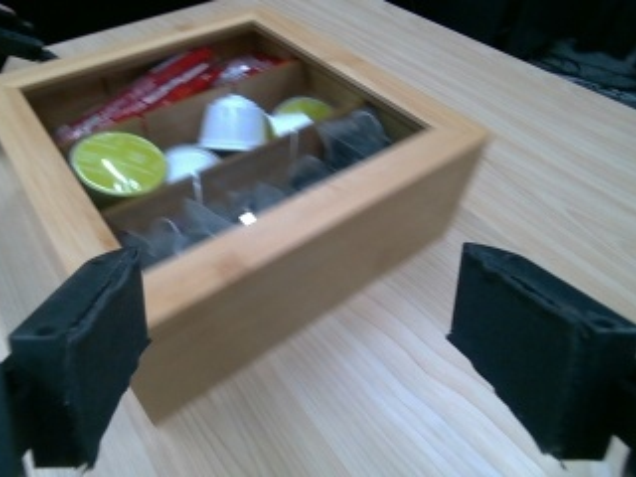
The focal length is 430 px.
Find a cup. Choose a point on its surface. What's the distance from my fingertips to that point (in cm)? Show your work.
Where the fingertips would meet: at (297, 263), depth ≈ 11.2 cm
Cup: at (233, 128), depth ≈ 27.8 cm
Forward = object depth − fingertip depth = 27.8 − 11.2 = 16.6 cm
Right of the fingertips ≈ -2.8 cm
Down from the fingertips ≈ -7.7 cm
Straight-line distance = √(forward² + right² + down²) = √(16.6² + (-2.8)² + (-7.7)²) = 18.5 cm
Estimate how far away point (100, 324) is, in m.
0.070
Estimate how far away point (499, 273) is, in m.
0.080
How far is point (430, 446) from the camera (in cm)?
21.5
